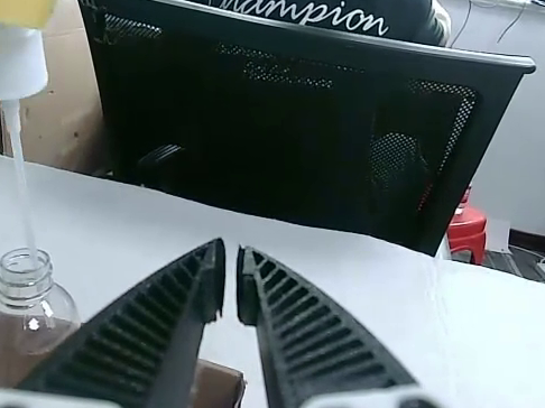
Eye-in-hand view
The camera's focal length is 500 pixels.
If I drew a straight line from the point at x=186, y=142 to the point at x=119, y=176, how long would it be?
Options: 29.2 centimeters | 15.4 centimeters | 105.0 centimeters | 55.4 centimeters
15.4 centimeters
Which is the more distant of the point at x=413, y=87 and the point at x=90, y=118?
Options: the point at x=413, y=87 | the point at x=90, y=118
the point at x=90, y=118
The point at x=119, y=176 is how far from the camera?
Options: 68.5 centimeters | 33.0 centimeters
68.5 centimeters
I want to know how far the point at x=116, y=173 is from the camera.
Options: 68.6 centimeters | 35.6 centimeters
68.6 centimeters
